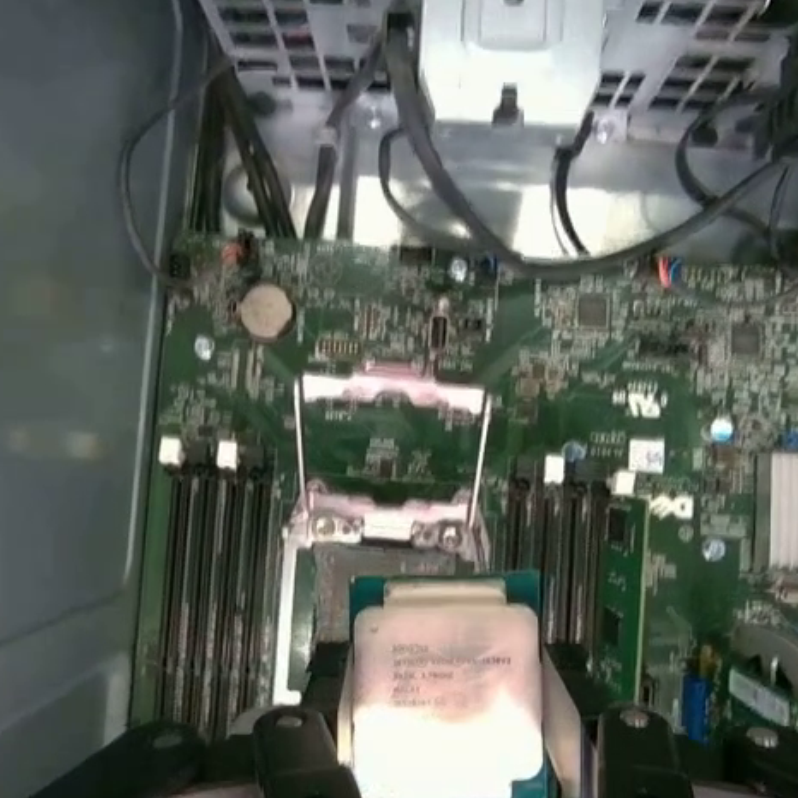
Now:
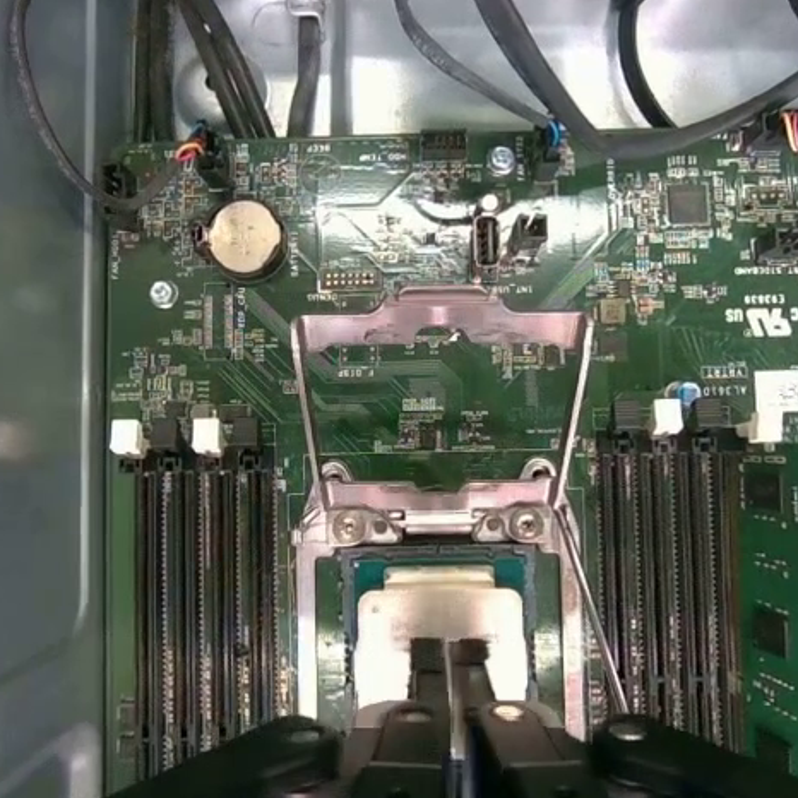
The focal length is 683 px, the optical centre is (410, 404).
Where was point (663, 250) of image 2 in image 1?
[571, 345]
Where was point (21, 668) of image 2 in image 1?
[89, 605]
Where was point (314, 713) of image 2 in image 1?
[286, 660]
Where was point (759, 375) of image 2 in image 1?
[633, 443]
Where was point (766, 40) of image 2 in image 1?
[668, 189]
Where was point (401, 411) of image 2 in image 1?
[368, 447]
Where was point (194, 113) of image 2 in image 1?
[236, 208]
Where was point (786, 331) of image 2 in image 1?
[656, 412]
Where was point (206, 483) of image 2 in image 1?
[223, 488]
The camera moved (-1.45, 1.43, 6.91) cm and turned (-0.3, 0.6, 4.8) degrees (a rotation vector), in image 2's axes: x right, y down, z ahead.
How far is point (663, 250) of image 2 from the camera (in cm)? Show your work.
In image 1: (571, 345)
Lens distortion: small
With the camera's turn undone = (571, 345) rotated by (0.3, -0.6, -4.8) degrees = (558, 329)
Shift in x = 558 - 663 = -105 px
Pixels from centre = 558 - 410 = 148 px
Depth = (focal length * move right - pixels from centre * move ahead) / shift = (683 * (-1.45) - 148 * 6.91) / (-105) = (-990.35 - 1022.68) / (-105) = -2013.03 / (-105) = 19.2 cm
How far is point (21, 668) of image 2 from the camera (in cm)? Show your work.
In image 1: (89, 605)
Lens distortion: small
With the camera's turn undone = (89, 605) rotated by (0.3, -0.6, -4.8) degrees = (99, 629)
Shift in x = 99 - 21 = 78 px
Pixels from centre = 99 - 410 = -311 px
Depth = (focal length * move right - pixels from centre * move ahead) / shift = (683 * (-1.45) - (-311) * 6.91) / 78 = (-990.35 - (-2149.01)) / 78 = 1158.66 / 78 = 14.9 cm
